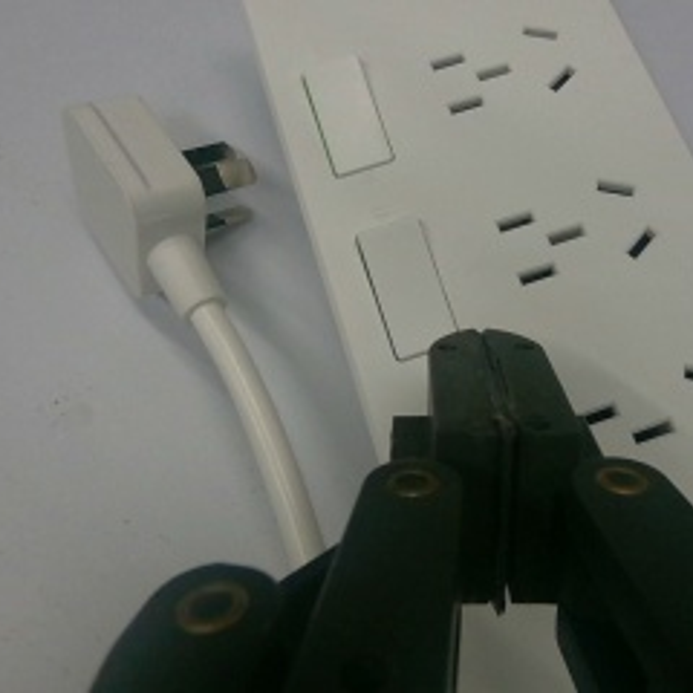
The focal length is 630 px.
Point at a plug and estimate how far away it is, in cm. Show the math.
Location: (145, 183)
Endpoints: (87, 105), (200, 240)
Span in the image = √((200 - 87)² + (240 - 105)²) = 176 px
Physical span ≈ 3.7 cm
Depth = focal length × physical span / span in the image = 630 × 3.7 / 176 = 13.2 cm
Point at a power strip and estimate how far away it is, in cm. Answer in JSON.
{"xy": [509, 206], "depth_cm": 13.4}
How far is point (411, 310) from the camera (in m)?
0.128
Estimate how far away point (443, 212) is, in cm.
13.4
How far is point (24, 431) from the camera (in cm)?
15.1
